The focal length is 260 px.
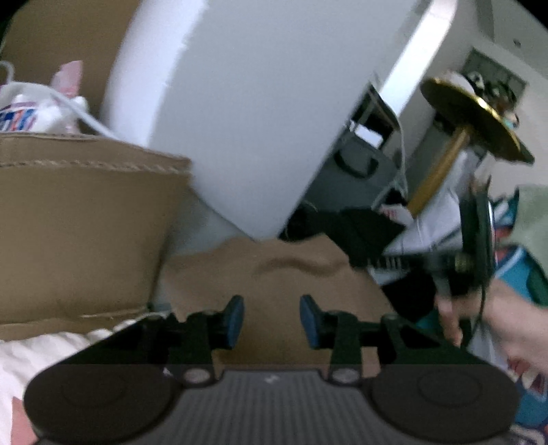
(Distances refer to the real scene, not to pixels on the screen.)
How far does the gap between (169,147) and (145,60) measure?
4.10 inches

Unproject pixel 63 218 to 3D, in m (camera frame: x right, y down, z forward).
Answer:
(-0.137, -0.011, 0.118)

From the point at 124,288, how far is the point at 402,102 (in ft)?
6.231

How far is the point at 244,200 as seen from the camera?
0.263m

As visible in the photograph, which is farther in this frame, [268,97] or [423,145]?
[423,145]

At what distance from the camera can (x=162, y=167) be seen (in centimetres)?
15.1

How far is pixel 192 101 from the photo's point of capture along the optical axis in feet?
0.522

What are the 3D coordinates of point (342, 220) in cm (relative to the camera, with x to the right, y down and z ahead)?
(11.0, -2.4, 40.8)

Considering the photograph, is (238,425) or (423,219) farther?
(423,219)

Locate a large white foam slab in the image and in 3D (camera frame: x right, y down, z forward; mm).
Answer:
(260,112), at (-14, -106, 200)

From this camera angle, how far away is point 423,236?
1.190 feet

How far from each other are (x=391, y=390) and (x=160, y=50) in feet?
0.801

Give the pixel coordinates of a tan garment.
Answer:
(274,274)

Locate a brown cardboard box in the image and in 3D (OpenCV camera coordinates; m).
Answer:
(85, 226), at (-0.128, -0.006, 0.133)

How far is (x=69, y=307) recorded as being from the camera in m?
0.166

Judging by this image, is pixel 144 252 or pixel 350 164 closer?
pixel 144 252

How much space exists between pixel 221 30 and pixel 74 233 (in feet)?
0.571

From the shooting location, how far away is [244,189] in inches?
9.93

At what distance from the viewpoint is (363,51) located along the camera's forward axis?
205 millimetres

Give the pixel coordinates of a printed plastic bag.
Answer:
(20, 116)

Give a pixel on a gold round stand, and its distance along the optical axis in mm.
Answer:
[476, 119], 632 mm

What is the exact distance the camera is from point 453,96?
0.622m
